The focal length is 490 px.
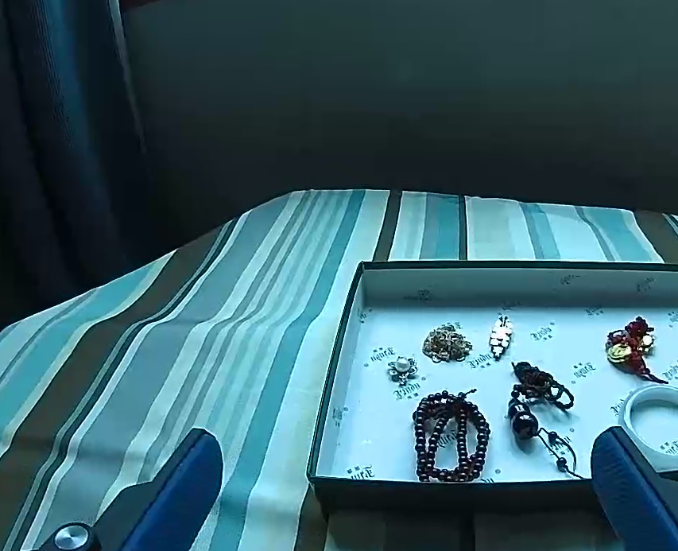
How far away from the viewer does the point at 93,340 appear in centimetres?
43.1

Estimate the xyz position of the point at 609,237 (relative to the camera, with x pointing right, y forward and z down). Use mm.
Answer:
(299, 485, -47)

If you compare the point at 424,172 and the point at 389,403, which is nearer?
the point at 389,403

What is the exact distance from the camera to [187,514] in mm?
96

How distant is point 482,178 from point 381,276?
491 mm

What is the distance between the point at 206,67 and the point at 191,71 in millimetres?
33

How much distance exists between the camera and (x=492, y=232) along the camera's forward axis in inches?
20.02

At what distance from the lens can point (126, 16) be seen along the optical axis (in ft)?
2.623

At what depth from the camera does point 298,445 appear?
1.006 ft

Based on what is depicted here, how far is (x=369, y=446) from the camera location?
296 millimetres

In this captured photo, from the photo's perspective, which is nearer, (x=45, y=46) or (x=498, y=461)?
(x=498, y=461)

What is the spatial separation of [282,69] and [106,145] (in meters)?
0.336

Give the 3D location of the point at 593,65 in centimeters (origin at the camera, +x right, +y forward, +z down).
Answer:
(39.6, 66.0, -34.9)

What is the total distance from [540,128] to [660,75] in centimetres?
23.3

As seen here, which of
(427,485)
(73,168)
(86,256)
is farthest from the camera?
(86,256)

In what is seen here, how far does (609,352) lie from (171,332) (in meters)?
0.368

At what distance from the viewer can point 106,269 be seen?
2.713 feet

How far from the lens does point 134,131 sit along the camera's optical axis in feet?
2.792

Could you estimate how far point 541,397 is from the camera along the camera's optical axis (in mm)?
304

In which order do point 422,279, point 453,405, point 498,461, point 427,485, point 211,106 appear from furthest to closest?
point 211,106
point 422,279
point 453,405
point 498,461
point 427,485

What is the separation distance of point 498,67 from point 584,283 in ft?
1.572

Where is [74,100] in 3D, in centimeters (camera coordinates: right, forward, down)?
(-44.0, 68.1, -28.7)

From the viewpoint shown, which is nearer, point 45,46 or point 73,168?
point 45,46
